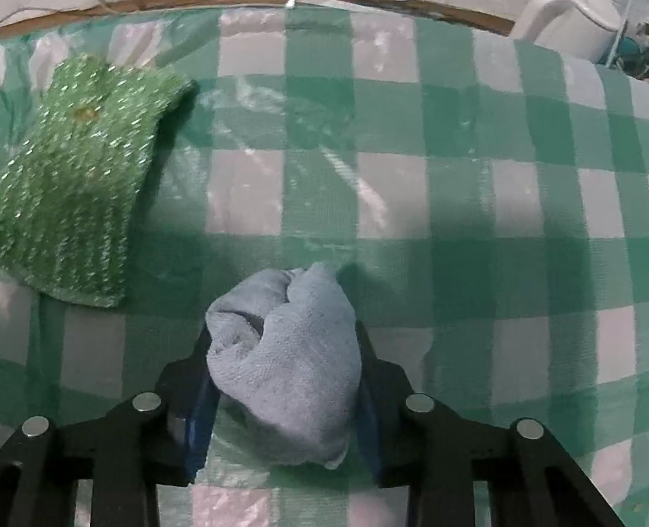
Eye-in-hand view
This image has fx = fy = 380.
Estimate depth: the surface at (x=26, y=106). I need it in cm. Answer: 13.6 cm or so.
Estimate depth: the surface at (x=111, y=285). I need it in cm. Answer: 13.0 cm or so.
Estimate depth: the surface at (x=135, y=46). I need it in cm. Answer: 13.9 cm or so.
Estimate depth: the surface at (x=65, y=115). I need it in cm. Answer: 12.9 cm or so.
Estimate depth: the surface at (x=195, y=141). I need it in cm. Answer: 14.4 cm or so.
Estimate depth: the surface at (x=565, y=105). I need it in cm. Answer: 15.4 cm or so.
